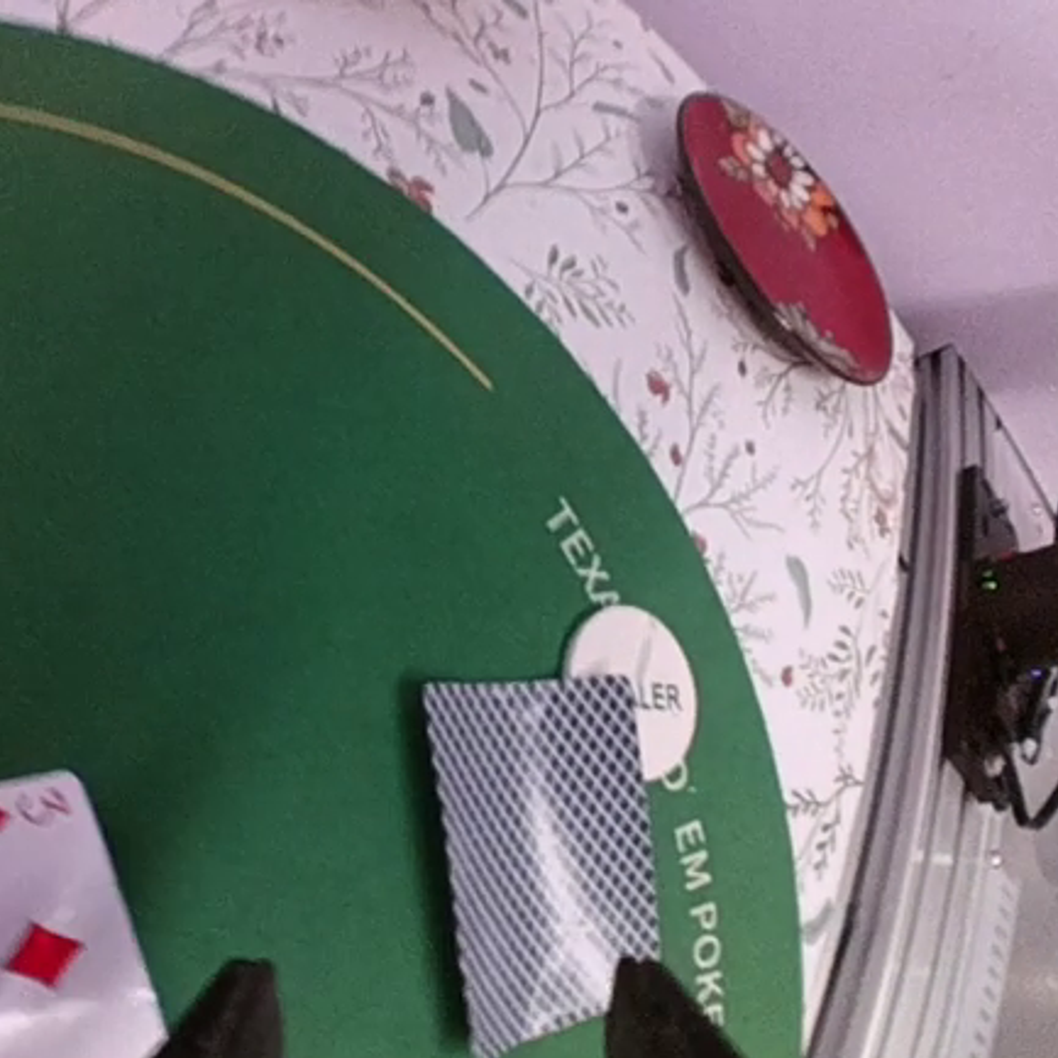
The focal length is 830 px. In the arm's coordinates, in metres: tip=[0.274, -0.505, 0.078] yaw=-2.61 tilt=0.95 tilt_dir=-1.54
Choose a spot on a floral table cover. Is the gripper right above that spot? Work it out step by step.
Floral table cover: pixel (516, 116)
Spot straight below the gripper: (250, 947)
Gap right in the image ≈ 0.074 m
Gap up in the image ≈ 0.270 m
Image right, in the arm's axes = (cos(yaw), sin(yaw)) = (cos(-2.61), sin(-2.61)) = (-0.862, -0.507)
Image up, in the arm's axes = (-sin(yaw), cos(yaw)) = (0.507, -0.862)
Move = gap right × image right + gap up × image up = 0.074 × (-0.862, -0.507) + 0.270 × (0.507, -0.862) = (0.073, -0.270) m
New position = tip + move = (0.274, -0.505) + (0.073, -0.270) = (0.347, -0.775) m
Distance to move = √(0.073² + (-0.270)²) = 0.280 m
Lined up (within 0.02 m)? 0.280 ≥ 0.02, so no
